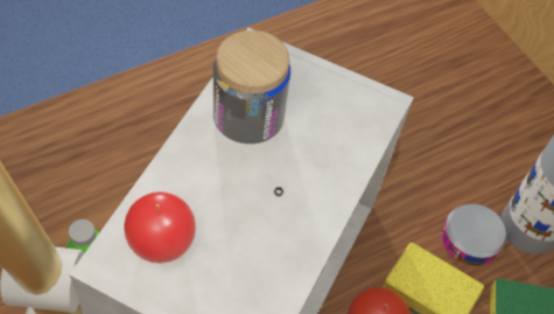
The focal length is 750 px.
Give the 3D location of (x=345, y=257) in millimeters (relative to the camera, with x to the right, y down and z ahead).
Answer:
(95, 138, 1040)

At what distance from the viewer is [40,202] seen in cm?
106.4

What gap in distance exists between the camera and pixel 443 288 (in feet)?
3.28

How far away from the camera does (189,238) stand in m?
0.72

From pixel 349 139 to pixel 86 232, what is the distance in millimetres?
329

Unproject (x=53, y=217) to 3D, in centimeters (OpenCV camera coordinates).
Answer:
(-31.7, 8.6, 105.2)

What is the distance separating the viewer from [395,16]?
4.331 feet

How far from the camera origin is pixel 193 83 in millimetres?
1206

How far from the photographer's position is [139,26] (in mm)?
2424

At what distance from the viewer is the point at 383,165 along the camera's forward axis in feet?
3.27

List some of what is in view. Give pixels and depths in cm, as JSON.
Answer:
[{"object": "can", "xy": [474, 235], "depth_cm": 104.9}, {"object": "sponge", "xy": [434, 288], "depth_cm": 99.8}, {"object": "jar", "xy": [251, 86], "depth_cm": 75.4}]

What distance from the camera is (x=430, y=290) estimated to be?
3.270ft
